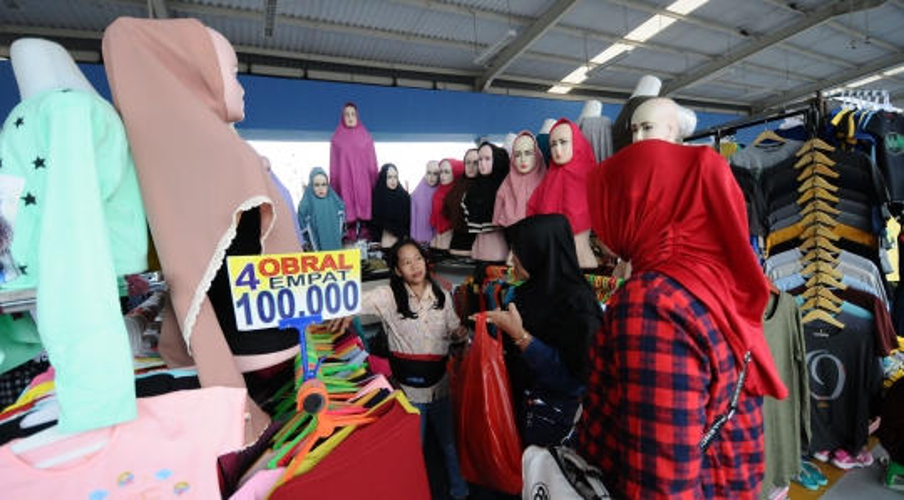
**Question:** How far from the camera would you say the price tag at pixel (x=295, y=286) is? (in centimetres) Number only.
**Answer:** 109.2

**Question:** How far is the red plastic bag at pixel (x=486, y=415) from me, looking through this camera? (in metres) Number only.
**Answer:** 1.660

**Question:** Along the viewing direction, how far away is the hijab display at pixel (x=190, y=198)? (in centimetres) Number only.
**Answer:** 105.5

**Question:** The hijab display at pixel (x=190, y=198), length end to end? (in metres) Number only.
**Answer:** 0.905

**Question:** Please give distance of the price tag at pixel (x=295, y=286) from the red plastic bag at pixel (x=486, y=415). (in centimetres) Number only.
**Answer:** 86.6

